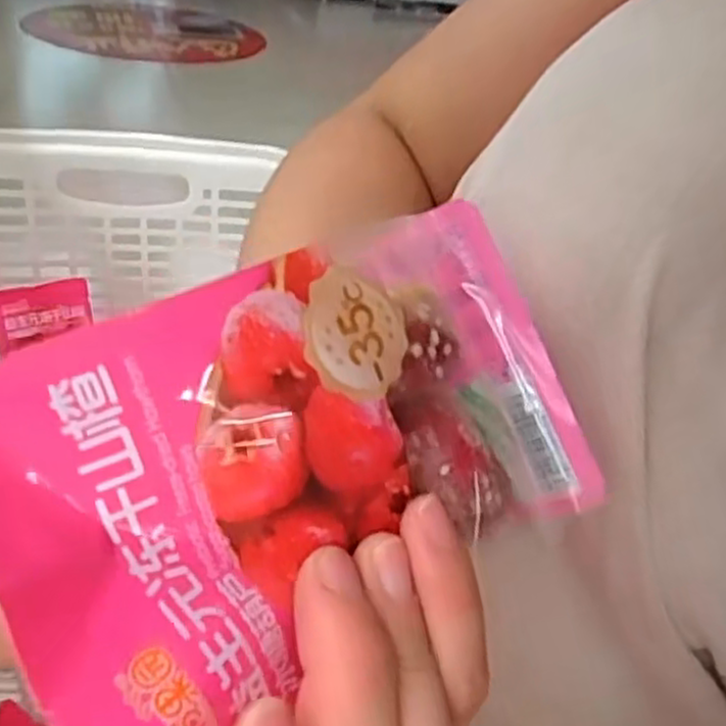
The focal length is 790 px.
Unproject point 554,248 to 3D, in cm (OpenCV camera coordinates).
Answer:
(4.7, -2.8, 20.0)

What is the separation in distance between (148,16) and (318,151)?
5.788 ft

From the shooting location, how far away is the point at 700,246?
182 millimetres

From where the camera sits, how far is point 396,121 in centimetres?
31.1

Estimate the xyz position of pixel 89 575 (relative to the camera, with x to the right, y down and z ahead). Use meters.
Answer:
(-0.042, 0.033, 0.117)

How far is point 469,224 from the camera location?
0.189 metres

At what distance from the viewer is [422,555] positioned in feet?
0.487

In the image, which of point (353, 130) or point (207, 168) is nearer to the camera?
point (353, 130)

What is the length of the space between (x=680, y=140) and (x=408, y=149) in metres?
0.141

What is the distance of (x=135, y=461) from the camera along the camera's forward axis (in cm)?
12.4

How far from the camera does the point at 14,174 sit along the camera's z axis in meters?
0.646

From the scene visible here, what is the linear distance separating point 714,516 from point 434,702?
11.6 cm

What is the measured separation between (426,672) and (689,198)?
0.117 meters

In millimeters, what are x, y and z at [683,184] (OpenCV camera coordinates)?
(70, -39, 180)

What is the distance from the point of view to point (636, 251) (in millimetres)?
188

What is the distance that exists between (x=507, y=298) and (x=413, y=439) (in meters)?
0.046

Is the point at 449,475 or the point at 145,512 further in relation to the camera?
the point at 449,475

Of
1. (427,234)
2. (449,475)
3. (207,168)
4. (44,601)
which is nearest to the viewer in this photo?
(44,601)

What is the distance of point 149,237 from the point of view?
682mm

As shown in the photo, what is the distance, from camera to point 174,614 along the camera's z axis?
0.124 m

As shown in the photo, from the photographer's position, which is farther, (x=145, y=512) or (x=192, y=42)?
(x=192, y=42)

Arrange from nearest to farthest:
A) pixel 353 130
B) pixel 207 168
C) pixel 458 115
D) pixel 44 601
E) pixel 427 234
pixel 44 601
pixel 427 234
pixel 458 115
pixel 353 130
pixel 207 168

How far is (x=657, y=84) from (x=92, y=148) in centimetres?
55.5
